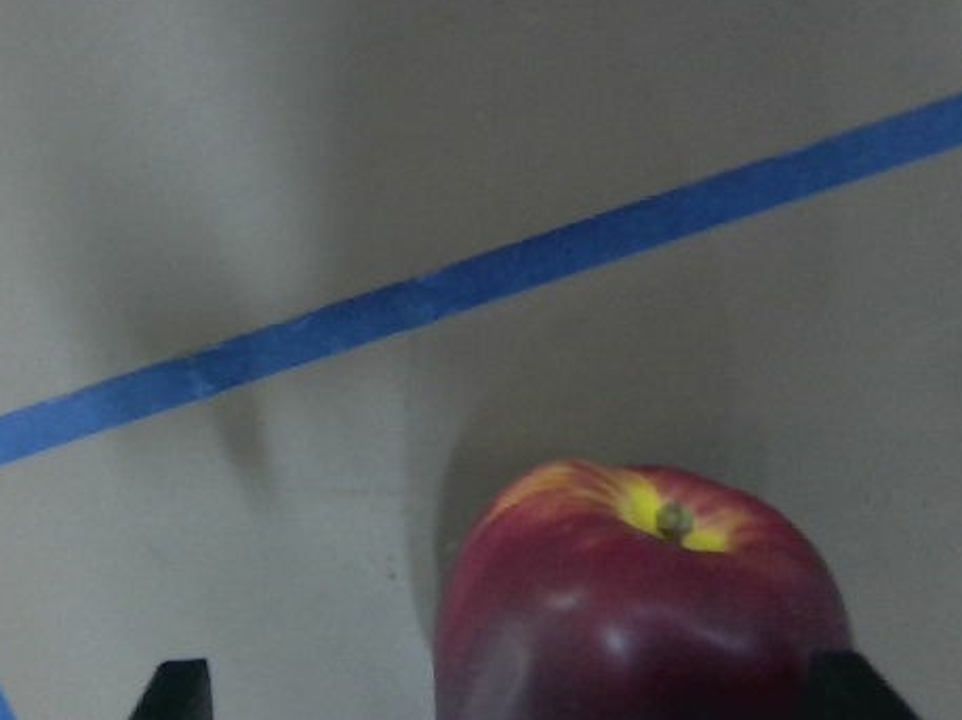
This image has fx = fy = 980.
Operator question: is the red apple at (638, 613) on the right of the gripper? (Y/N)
Y
